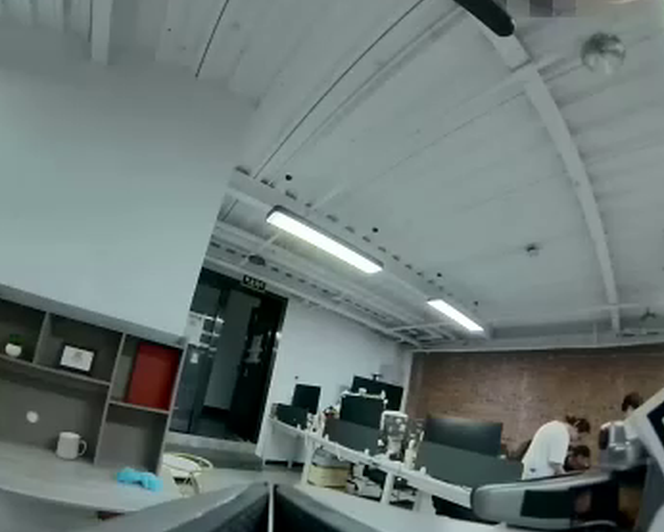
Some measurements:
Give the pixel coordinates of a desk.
(12, 469)
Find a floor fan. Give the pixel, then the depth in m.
This photo doesn't show any floor fan.
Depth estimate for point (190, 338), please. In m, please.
3.66 m
